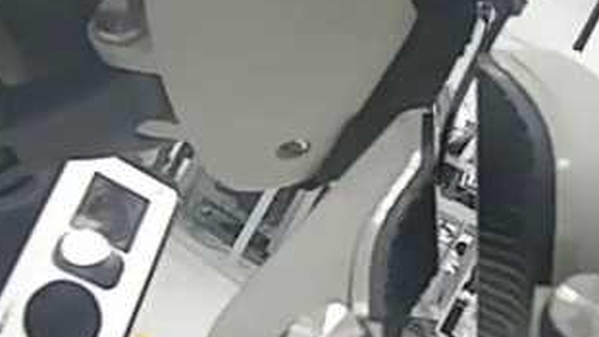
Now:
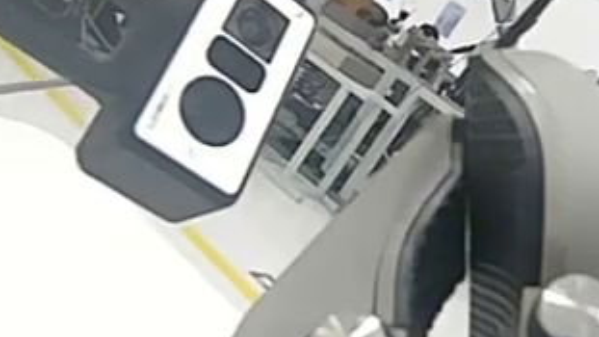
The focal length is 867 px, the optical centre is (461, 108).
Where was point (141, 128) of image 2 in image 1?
out of view
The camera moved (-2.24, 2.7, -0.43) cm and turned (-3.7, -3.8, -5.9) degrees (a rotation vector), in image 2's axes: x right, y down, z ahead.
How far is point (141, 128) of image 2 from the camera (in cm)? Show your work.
Match in image 1: out of view, so can't triangulate
Depth ≈ 20.7 cm
